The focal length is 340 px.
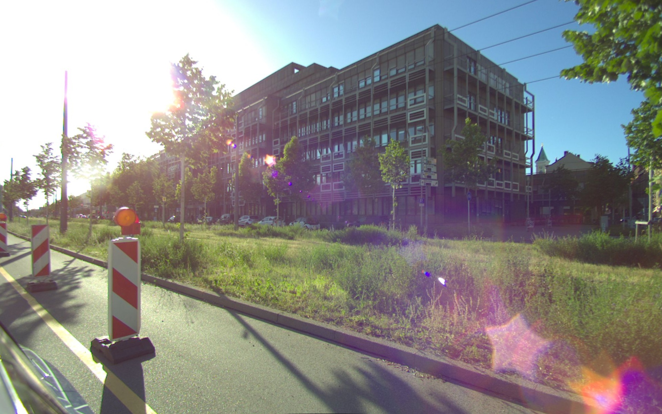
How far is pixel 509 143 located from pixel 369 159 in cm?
2732

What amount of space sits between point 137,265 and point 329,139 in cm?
3947

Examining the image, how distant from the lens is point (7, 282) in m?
7.63

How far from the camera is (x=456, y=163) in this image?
89.7ft

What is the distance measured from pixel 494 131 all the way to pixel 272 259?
142 ft

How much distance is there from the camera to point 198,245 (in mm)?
9058

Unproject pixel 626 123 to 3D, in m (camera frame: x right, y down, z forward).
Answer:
(10.28, -2.73, 11.77)

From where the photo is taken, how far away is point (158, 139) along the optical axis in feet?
30.4

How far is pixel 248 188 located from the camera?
159 feet

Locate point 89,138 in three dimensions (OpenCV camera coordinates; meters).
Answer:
(-11.51, -3.16, 16.75)

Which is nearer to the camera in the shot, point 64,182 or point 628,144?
point 628,144

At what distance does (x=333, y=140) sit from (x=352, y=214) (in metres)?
10.6

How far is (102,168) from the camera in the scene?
16658 millimetres

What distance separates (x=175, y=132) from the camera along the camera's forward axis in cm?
982

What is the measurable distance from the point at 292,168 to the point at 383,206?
11.8m

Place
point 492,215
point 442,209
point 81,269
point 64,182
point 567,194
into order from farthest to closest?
point 567,194
point 492,215
point 442,209
point 64,182
point 81,269

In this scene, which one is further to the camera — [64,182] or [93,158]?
[64,182]

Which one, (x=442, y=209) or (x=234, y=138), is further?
(x=442, y=209)

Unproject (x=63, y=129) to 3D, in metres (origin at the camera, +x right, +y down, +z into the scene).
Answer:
(-15.67, -4.46, 20.58)

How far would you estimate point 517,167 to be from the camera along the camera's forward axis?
4688 centimetres

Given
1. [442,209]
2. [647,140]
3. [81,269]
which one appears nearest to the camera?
[81,269]

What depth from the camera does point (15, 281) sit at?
7.82 m

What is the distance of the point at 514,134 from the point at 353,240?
124 feet
